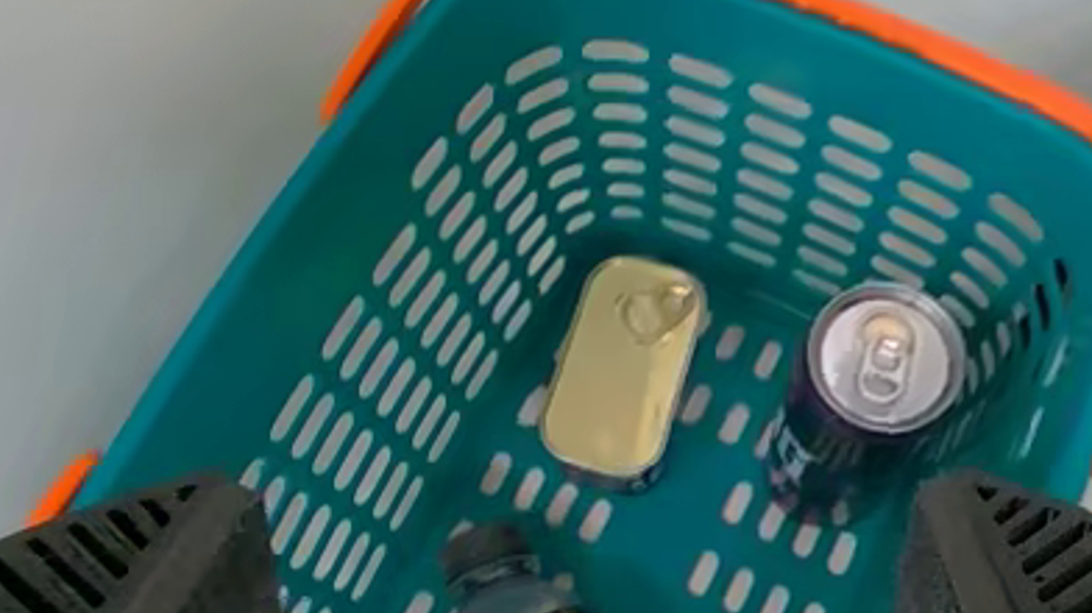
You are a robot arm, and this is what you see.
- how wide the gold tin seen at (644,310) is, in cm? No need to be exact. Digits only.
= 6
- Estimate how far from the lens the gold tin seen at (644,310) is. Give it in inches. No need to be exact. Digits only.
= 20
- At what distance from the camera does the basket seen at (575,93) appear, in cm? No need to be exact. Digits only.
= 45
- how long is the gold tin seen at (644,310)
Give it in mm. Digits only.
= 106
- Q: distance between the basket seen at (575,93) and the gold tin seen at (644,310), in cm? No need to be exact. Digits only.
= 10
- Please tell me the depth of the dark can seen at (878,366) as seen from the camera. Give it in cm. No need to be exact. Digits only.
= 38
